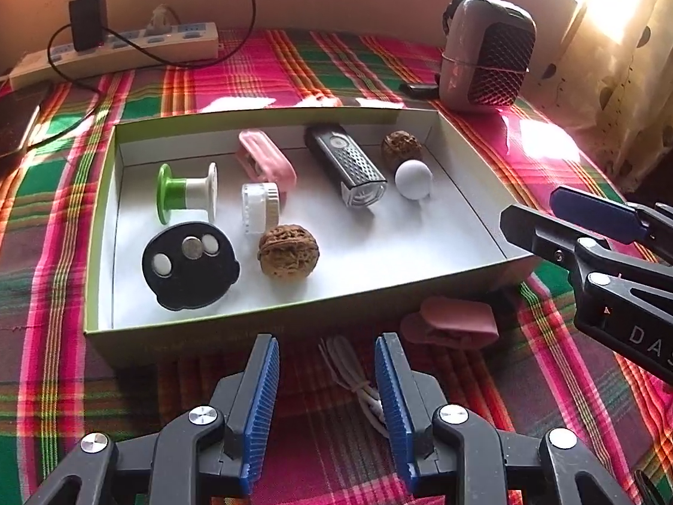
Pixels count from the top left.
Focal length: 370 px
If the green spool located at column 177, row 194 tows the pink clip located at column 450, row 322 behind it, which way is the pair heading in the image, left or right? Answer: left
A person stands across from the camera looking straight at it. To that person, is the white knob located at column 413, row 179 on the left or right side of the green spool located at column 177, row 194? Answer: left
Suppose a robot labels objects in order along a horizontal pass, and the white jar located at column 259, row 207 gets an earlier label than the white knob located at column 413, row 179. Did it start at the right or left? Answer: left
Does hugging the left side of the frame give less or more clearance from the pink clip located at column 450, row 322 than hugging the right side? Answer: more
